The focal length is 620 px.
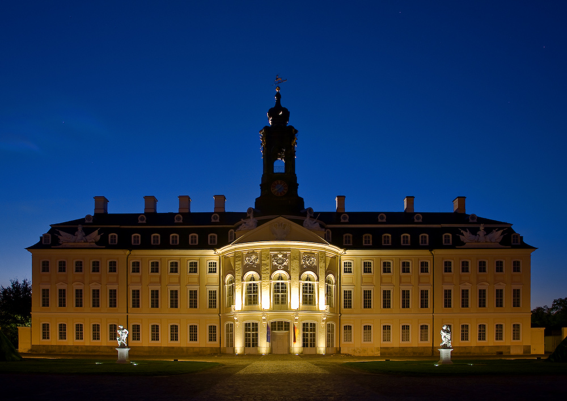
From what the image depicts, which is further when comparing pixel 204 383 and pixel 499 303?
pixel 499 303

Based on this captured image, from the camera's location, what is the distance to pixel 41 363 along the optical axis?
35219 mm

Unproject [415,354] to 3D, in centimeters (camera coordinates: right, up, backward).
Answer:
(1224, -1432, -5753)

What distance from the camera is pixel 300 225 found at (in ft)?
182

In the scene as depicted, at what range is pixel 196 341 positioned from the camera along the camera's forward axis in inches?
2298

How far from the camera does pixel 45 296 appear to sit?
59.6 m

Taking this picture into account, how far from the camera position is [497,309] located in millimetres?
58906

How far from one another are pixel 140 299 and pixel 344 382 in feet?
118

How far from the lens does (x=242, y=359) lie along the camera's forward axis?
46.6 m

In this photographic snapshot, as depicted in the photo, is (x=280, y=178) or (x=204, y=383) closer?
(x=204, y=383)

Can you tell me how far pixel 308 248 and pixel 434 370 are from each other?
24361mm

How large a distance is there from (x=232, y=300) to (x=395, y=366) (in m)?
23.6

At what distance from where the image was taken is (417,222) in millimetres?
61500

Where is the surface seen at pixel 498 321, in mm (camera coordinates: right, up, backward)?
(20419, -11460, -58781)

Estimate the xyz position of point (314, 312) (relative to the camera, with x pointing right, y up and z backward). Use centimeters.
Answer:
(271, -968, -5344)

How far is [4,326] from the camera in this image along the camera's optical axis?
65875 millimetres

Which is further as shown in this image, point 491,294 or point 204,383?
point 491,294

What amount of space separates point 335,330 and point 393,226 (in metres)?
11.6

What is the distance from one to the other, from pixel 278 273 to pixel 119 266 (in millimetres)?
16583

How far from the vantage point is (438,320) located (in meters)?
58.8

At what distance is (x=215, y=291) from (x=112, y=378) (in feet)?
100
